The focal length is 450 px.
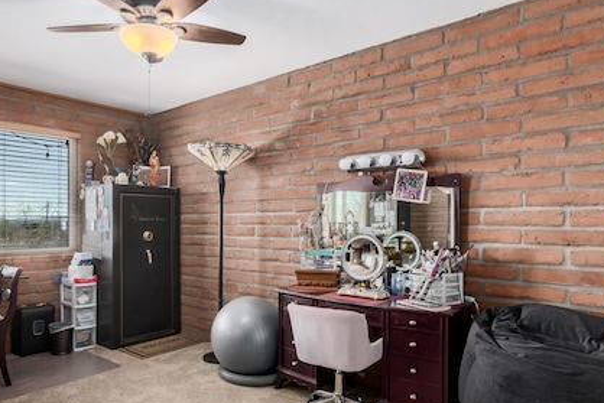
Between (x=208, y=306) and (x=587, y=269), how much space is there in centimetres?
322

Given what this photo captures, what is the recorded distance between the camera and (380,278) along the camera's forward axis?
10.1 ft

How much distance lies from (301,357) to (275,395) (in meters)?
0.65

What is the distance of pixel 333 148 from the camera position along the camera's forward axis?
367 centimetres

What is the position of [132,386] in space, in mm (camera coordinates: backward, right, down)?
(-3179, -1267, 1379)

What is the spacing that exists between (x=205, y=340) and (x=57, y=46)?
298 cm

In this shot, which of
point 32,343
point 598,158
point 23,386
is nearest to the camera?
point 598,158

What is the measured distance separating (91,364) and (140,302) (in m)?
0.82

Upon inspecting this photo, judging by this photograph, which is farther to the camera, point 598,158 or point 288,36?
point 288,36

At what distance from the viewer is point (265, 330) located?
3317mm

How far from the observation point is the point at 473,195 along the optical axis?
301 cm

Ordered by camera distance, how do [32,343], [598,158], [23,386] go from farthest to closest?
[32,343] > [23,386] > [598,158]

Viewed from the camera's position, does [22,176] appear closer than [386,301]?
No

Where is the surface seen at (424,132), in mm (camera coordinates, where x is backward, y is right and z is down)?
(-3217, 820, -469)

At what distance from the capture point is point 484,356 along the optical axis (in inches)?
87.4

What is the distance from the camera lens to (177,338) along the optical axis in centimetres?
452

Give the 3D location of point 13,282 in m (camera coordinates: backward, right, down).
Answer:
(-3.20, -2.20, 0.62)

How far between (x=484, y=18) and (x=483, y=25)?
0.04 meters

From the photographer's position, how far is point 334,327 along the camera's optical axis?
248 centimetres

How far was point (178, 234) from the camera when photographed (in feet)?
15.7

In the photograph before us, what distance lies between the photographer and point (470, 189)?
9.90ft

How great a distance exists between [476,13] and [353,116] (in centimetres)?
103

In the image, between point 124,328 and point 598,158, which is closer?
point 598,158
